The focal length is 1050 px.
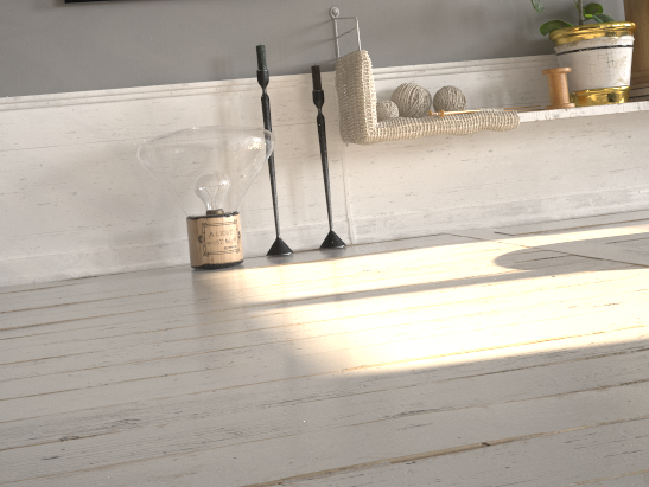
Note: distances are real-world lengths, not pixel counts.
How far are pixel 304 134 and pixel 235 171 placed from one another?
52 cm

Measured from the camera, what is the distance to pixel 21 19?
11.0 feet

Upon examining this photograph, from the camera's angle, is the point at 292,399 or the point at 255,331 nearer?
the point at 292,399

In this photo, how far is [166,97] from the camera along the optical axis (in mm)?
3468

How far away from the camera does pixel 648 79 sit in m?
3.69

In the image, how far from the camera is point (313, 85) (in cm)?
348

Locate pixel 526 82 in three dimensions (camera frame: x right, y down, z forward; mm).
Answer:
(732, -583, 3764)

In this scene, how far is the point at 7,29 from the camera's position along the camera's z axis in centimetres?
334

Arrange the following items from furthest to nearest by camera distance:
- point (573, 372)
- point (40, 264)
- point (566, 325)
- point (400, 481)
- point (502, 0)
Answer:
1. point (502, 0)
2. point (40, 264)
3. point (566, 325)
4. point (573, 372)
5. point (400, 481)

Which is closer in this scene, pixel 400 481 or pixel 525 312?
pixel 400 481

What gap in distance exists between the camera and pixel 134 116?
345 cm

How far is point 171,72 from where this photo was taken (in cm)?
347

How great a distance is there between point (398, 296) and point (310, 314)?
0.76 feet

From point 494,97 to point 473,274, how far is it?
4.48ft

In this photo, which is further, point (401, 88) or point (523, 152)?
point (523, 152)

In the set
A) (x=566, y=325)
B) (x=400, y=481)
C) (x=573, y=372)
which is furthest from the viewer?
(x=566, y=325)

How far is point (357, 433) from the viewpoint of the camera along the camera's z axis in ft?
4.11

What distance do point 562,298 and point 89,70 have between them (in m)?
1.94

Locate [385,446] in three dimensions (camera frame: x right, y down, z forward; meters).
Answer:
(0.07, 0.22, 1.19)

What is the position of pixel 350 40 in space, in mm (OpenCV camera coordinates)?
(91, -705, 3605)

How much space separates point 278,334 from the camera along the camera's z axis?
1.98 meters

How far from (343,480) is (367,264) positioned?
1859 mm

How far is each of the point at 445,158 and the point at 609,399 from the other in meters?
2.47
